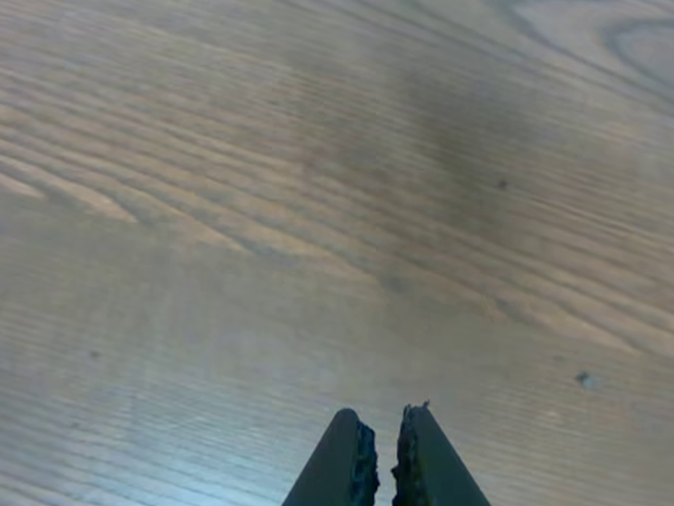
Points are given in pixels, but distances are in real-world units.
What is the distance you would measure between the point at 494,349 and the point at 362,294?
9.4 centimetres

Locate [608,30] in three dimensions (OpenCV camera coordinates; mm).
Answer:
(220, -181, 407)

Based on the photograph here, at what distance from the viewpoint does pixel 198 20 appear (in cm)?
39.0

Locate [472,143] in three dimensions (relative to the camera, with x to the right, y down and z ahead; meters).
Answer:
(0.098, -0.079, 0.374)

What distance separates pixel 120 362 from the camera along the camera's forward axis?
1.067ft

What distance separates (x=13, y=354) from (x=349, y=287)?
7.97 inches

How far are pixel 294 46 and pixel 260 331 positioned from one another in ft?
0.68

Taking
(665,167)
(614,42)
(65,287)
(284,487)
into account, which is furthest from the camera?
(614,42)

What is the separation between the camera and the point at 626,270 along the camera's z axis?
35.3 centimetres

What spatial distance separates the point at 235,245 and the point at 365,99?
0.14 meters

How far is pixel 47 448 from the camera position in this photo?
0.31 metres

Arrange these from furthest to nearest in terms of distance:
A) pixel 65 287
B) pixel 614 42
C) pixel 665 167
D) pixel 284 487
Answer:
pixel 614 42 → pixel 665 167 → pixel 65 287 → pixel 284 487

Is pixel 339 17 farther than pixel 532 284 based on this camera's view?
Yes

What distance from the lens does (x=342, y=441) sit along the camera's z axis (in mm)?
79

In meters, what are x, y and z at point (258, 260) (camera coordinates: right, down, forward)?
(-0.050, 0.005, 0.345)

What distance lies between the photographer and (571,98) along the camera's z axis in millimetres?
388

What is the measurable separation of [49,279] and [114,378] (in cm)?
7.4

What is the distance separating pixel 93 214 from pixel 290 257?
12.8 cm

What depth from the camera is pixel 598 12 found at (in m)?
0.41

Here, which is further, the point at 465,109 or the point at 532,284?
the point at 465,109

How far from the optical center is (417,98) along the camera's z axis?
0.38 metres

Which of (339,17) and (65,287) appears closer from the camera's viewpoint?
(65,287)

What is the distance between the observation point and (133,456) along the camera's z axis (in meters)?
0.31
